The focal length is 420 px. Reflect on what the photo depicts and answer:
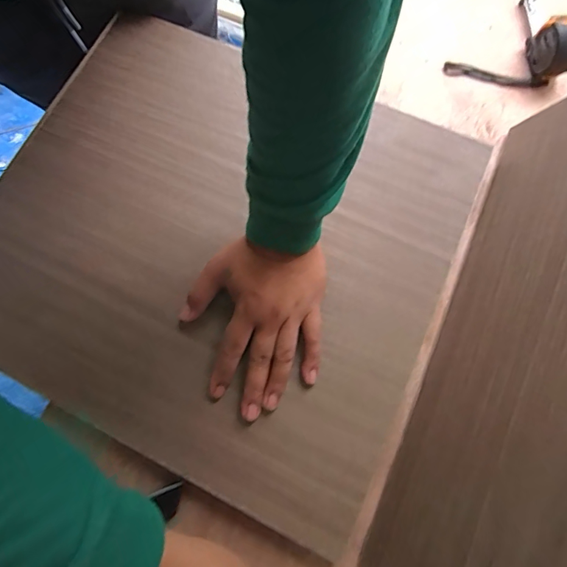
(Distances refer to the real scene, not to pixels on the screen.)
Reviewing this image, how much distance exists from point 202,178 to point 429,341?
0.28 meters

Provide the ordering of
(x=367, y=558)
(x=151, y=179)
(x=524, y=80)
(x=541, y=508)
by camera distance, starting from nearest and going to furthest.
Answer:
(x=541, y=508)
(x=367, y=558)
(x=151, y=179)
(x=524, y=80)

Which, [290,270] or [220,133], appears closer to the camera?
[290,270]

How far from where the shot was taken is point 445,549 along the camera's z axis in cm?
31.5

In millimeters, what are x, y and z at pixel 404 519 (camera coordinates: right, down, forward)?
(96, 188, 362)

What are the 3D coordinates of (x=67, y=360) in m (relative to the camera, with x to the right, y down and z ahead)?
(-0.204, 0.072, 0.387)

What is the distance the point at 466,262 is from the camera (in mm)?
442

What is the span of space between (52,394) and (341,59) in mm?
367

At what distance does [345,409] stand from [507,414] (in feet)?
0.43

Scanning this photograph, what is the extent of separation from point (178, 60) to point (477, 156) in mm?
352

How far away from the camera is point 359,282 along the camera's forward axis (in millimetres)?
423

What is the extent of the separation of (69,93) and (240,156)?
21.5cm

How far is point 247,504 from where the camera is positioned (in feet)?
1.23

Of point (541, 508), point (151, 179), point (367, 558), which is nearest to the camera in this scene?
point (541, 508)

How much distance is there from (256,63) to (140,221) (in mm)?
238

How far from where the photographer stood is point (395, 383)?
1.339 ft

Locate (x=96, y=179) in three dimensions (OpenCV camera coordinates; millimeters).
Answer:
(-204, -114, 435)

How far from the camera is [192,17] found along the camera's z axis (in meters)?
0.52

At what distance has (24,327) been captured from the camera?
1.274ft

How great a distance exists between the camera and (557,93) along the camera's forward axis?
501 millimetres

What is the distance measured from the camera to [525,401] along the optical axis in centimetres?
31.4

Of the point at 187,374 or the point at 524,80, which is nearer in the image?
the point at 187,374

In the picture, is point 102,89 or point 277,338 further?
point 102,89
